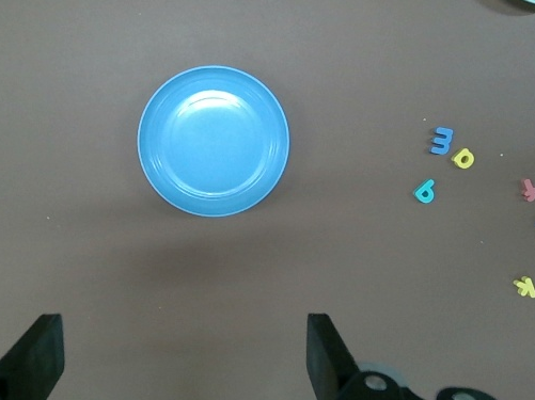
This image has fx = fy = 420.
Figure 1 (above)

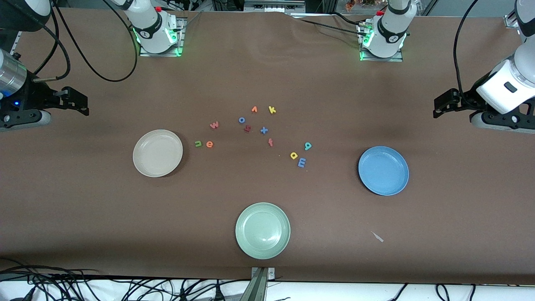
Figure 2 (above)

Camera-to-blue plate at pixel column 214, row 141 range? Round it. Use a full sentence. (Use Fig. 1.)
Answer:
Along the camera's viewing axis, the blue plate at pixel column 214, row 141 is 56 cm out.
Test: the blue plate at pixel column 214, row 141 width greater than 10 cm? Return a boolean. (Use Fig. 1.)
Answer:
true
